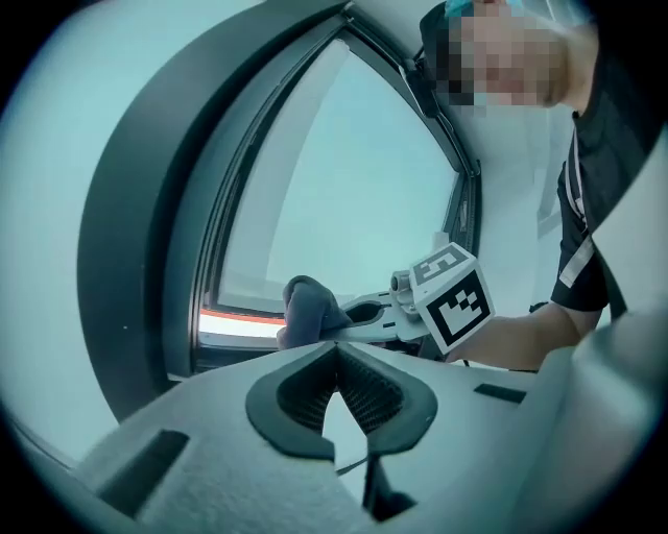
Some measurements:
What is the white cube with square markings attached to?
The other hand-held gripper

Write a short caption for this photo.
Fisheye gripper view of a person and a patterned cube

Which of the point at <308, 312> and the spot at <321, 129> is the camera farther from?
It would be the spot at <321, 129>.

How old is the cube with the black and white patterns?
The photo doesn't show how old the cube is.

